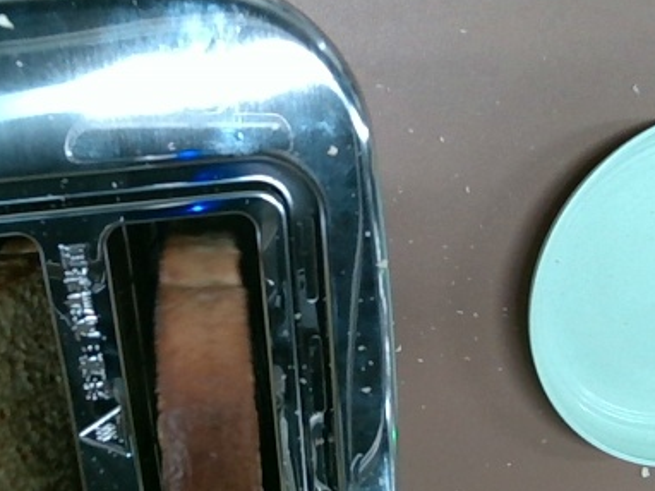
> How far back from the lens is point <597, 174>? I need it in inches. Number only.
13.6
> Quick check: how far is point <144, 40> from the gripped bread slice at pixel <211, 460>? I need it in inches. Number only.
3.6
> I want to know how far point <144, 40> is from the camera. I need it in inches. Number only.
5.7
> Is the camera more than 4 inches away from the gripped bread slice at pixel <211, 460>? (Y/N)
Y
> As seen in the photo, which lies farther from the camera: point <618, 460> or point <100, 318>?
point <618, 460>
